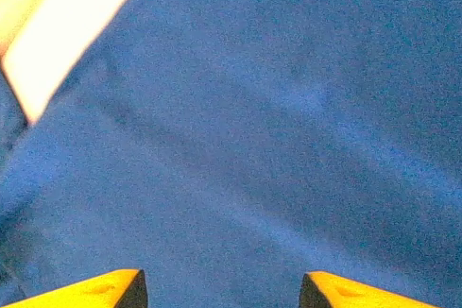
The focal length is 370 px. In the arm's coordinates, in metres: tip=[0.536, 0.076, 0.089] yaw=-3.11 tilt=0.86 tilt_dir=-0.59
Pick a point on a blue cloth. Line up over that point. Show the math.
Blue cloth: at (297, 104)
Spot straight below the gripper: (346, 242)
Error right in the picture ≈ -0.021 m
Error up in the picture ≈ 0.056 m
Picture right, in the arm's axes = (cos(yaw), sin(yaw)) = (cos(-3.11), sin(-3.11)) = (-1.000, -0.032)
Picture up, in the arm's axes = (-sin(yaw), cos(yaw)) = (0.032, -1.000)
Move = error right * picture right + error up * picture up = -0.021 * (-1.000, -0.032) + 0.056 * (0.032, -1.000) = (0.023, -0.055) m
Goal = tip + move = (0.536, 0.076) + (0.023, -0.055) = (0.559, 0.021) m
Distance to move = sqrt(0.023^2 + (-0.055)^2) = 0.060 m
Lined up already (within 0.02 m)? 0.060 >= 0.02, so no
